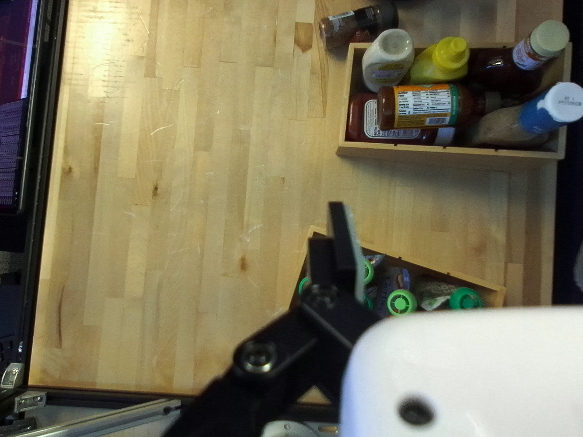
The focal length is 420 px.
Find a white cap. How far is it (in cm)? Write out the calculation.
Pixel: (565, 100)
Edge pixels: (549, 89), (582, 115)
Size in the image = sqrt((582 - 549)^2 + (115 - 89)^2) = 42 px
Actual size ≈ 4.3 cm
Distance from the camera = focal length * actual size / size in the image = 420 * 4.3 / 42 = 43.0 cm
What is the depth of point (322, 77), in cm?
65.1
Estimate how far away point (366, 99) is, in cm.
58.8
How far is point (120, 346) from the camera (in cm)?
62.9
